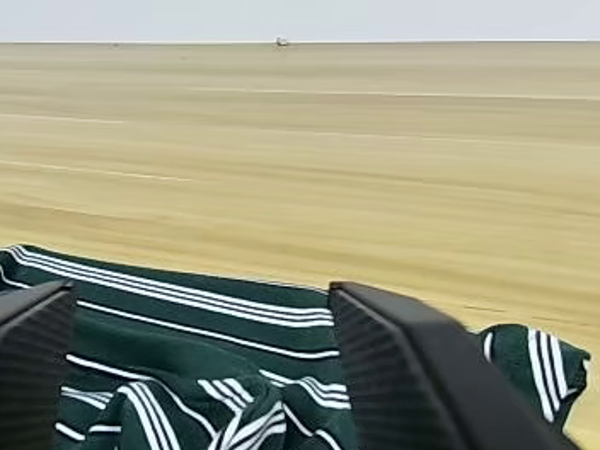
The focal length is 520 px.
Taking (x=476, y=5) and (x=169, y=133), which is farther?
(x=476, y=5)

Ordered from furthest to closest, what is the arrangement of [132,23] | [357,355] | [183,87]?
[132,23], [183,87], [357,355]

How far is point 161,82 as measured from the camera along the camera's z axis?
61.9 cm

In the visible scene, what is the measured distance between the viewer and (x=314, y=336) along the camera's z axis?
228mm

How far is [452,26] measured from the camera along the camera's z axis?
712 mm

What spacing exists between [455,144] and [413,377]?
395 mm

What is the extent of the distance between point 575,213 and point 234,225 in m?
0.204

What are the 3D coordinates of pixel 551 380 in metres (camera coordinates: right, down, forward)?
(0.084, 0.054, 0.194)

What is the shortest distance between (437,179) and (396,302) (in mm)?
313

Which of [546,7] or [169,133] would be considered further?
[546,7]

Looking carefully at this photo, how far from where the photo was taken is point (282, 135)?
466mm

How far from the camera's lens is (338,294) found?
9.9 cm

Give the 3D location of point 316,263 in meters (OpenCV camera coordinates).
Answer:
(0.009, 0.022, 0.298)

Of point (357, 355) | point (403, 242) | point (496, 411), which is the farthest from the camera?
point (403, 242)

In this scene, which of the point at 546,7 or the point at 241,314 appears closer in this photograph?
the point at 241,314

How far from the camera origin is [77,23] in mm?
821

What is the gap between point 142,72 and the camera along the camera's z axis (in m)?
0.659

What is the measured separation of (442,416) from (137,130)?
0.471 m

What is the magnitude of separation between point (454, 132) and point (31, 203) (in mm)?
345

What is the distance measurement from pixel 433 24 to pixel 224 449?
0.666 metres

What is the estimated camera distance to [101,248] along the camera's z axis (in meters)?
0.308

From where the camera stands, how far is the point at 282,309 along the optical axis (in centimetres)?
23.8

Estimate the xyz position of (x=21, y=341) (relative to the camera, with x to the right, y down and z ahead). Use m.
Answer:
(-0.042, 0.018, 0.071)
